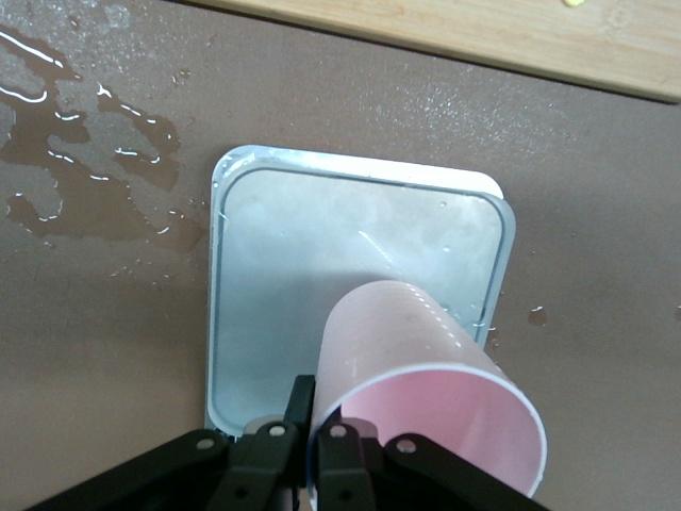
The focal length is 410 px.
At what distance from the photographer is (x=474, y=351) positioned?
0.433 feet

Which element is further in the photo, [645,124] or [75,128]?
[645,124]

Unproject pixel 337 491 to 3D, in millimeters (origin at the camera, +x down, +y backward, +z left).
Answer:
(49, -86, 1)

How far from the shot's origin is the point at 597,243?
24.9 cm

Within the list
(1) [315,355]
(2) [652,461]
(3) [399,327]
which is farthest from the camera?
(2) [652,461]

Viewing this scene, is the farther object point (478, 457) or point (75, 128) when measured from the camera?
point (75, 128)

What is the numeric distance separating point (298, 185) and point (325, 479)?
124 mm

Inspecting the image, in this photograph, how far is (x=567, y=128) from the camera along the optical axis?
224mm

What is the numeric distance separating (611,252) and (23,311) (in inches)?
13.49

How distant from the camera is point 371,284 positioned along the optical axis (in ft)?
0.647

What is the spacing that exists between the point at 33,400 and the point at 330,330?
19.5cm

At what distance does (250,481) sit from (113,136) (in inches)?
7.19

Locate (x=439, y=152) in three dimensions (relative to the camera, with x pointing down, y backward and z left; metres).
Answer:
(-0.058, -0.221, -0.052)

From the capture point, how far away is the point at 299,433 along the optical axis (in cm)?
12.2

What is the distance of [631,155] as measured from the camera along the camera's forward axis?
0.765 feet

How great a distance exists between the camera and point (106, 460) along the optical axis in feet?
0.851

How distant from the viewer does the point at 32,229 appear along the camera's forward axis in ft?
0.694

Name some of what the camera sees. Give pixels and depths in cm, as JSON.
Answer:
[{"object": "pink cup", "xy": [427, 384], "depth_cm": 19.8}, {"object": "grey scale", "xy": [319, 245], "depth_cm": 19.1}]
